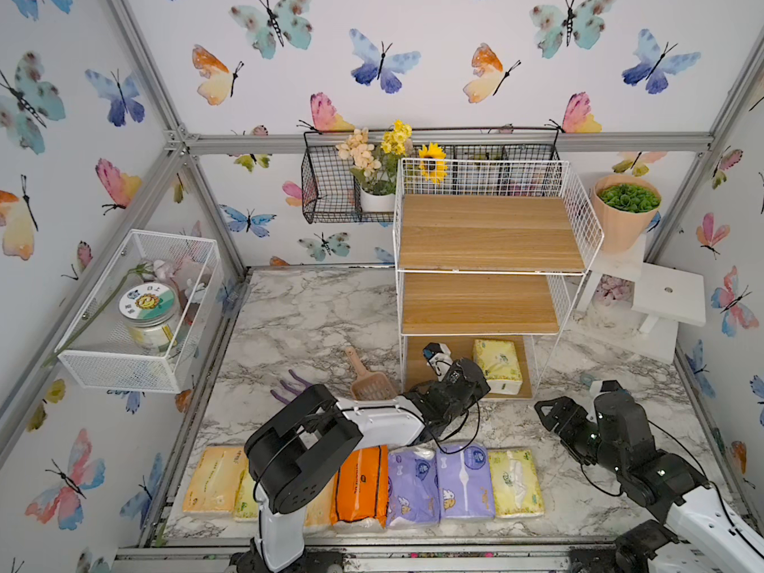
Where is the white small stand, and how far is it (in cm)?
(665, 298), 95.4 cm
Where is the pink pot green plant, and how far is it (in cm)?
(624, 209), 85.2 cm
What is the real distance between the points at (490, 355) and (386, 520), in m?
0.40
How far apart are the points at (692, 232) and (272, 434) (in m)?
1.06
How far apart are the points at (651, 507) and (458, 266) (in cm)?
43.0
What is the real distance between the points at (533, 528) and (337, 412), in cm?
50.5
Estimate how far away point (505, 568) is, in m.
0.76
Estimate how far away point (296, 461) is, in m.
0.48
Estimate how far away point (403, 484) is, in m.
0.81
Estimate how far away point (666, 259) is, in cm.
119.2
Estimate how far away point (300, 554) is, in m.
0.64
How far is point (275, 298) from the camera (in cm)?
116.8
